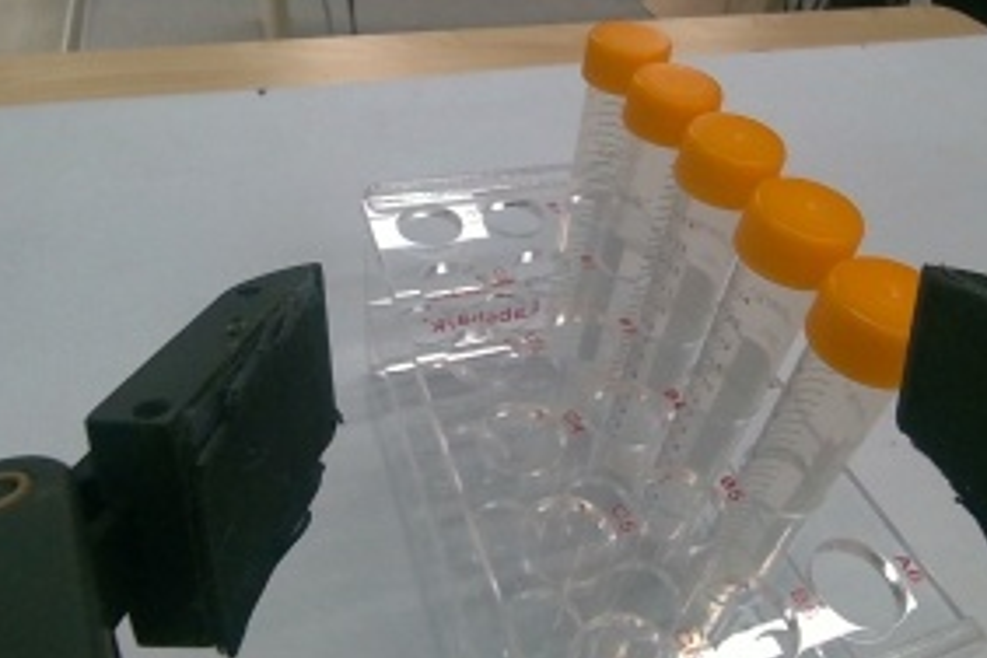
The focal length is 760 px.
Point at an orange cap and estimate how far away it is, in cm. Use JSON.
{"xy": [862, 313], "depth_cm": 11.5}
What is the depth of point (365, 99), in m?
0.388
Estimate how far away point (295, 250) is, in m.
0.297
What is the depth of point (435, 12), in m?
2.183
